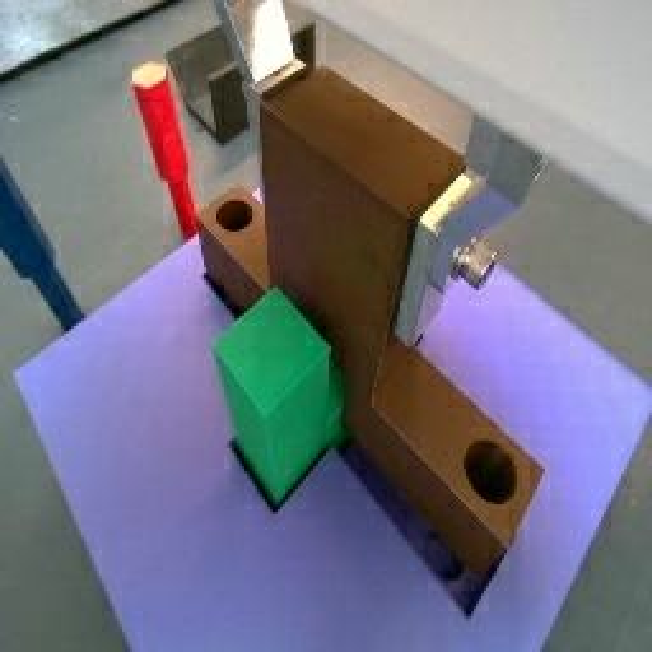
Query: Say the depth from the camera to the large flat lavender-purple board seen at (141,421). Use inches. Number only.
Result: 7.4
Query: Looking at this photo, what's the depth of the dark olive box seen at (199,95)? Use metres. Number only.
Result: 0.398
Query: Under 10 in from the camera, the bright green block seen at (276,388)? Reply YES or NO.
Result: YES
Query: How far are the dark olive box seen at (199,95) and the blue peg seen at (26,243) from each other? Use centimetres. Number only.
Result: 22.6
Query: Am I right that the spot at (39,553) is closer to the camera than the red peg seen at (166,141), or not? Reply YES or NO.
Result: YES
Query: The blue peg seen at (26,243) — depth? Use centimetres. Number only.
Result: 22.6
